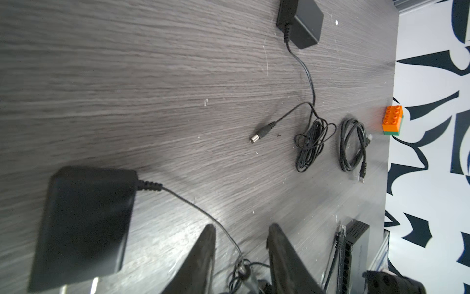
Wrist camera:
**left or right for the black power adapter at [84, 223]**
I'm going with left.

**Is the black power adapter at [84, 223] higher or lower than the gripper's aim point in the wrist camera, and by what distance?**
Target offset 1.6 cm up.

